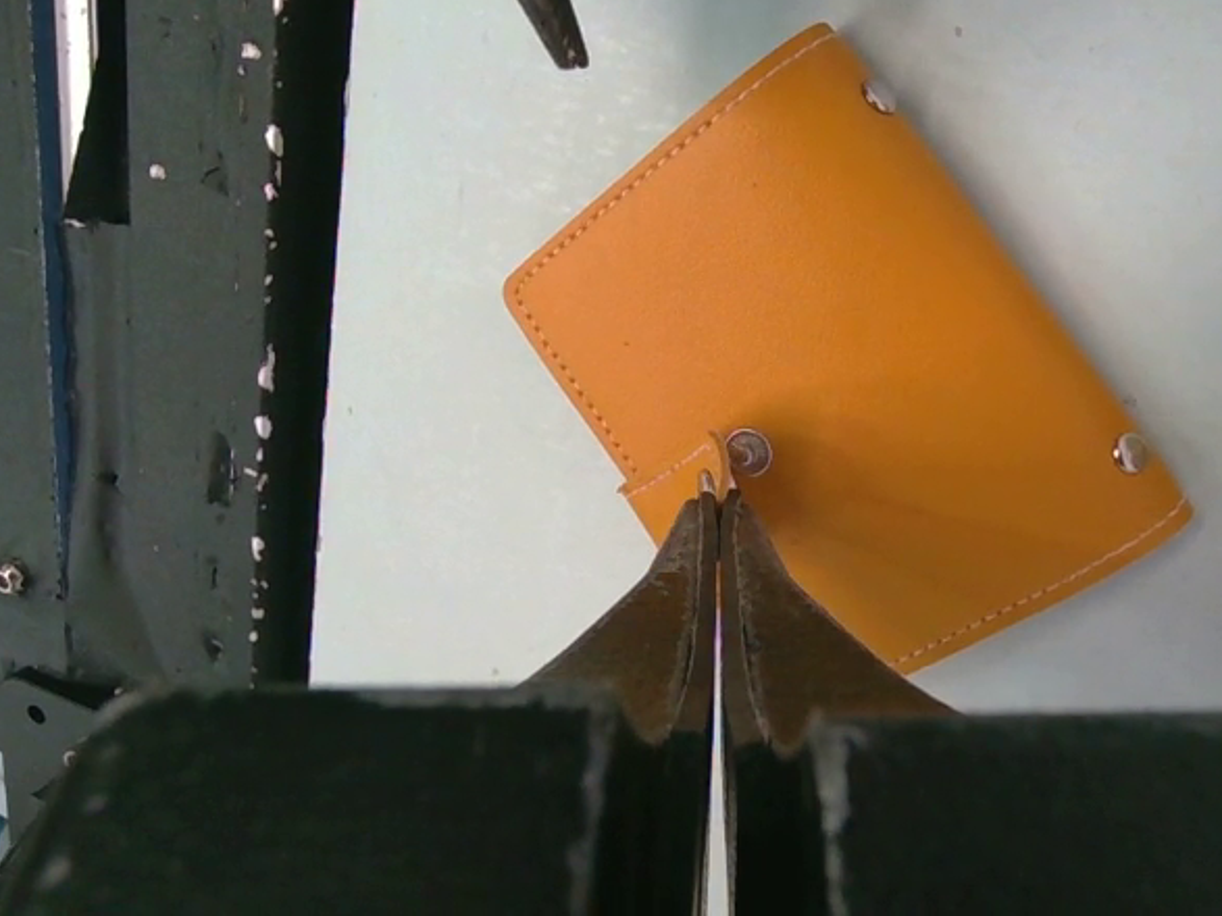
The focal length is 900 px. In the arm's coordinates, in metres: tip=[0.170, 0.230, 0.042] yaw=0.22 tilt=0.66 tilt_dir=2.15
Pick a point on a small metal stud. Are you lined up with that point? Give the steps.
Small metal stud: pixel (1127, 448)
Where the gripper would land if lowered straight down: (741, 485)
Error right in the picture ≈ 0.066 m
Error up in the picture ≈ 0.010 m
Picture right, in the arm's axes = (cos(yaw), sin(yaw)) = (cos(0.22), sin(0.22)) = (0.976, 0.218)
Picture up, in the arm's axes = (-sin(yaw), cos(yaw)) = (-0.218, 0.976)
Move = error right × picture right + error up × picture up = 0.066 × (0.976, 0.218) + 0.010 × (-0.218, 0.976) = (0.062, 0.024) m
Goal = tip + move = (0.170, 0.230) + (0.062, 0.024) = (0.232, 0.254) m
Distance to move = √(0.062² + 0.024²) = 0.066 m
Lined up (within 0.02 m)? 0.066 ≥ 0.02, so no
